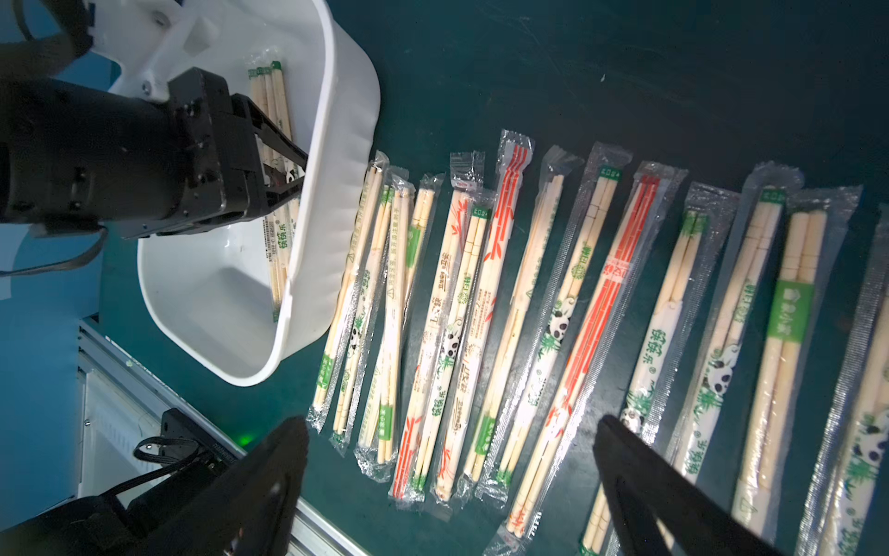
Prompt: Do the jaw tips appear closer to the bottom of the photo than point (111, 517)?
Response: no

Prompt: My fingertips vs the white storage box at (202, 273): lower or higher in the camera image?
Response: lower

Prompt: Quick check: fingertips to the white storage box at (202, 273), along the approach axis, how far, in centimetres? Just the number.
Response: 18.5

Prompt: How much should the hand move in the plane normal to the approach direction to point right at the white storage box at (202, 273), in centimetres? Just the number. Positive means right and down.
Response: [-22.1, 4.4]

